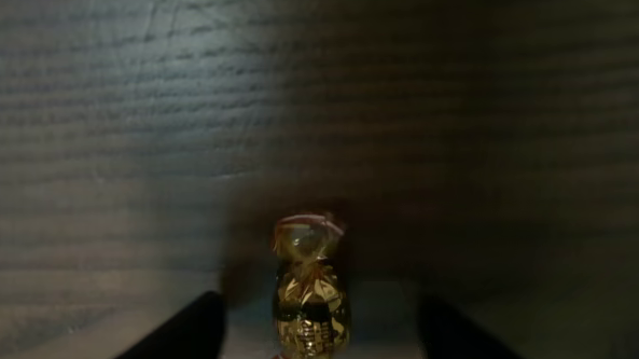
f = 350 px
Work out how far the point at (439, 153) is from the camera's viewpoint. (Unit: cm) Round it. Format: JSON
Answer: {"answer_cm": 8}
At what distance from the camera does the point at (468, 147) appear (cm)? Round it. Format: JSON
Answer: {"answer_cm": 8}
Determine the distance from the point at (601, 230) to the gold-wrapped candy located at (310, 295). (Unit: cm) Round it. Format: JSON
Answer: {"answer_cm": 7}
